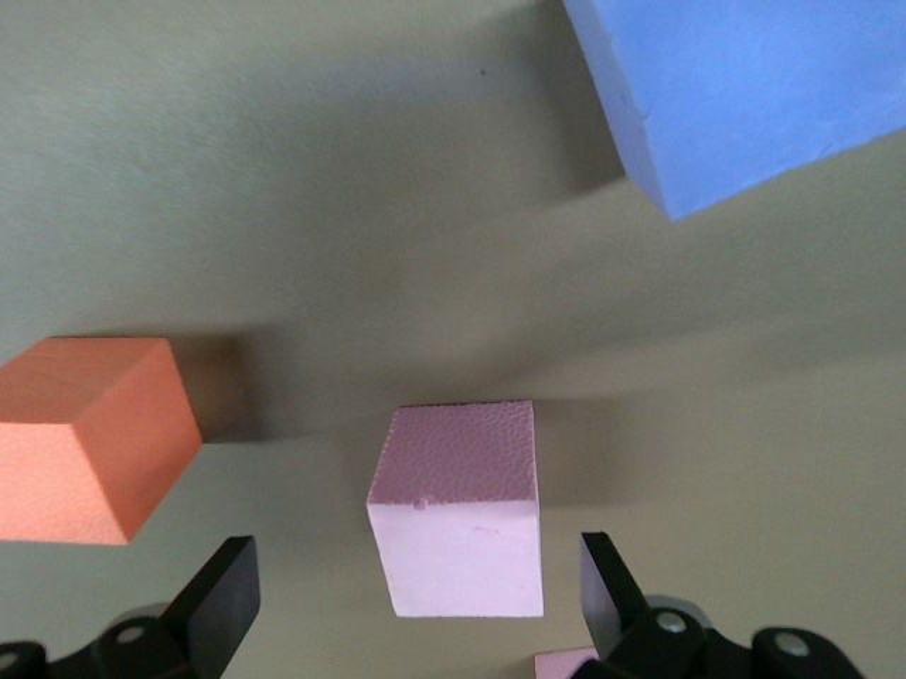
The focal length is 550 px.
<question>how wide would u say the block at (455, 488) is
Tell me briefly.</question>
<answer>0.057 m wide.</answer>
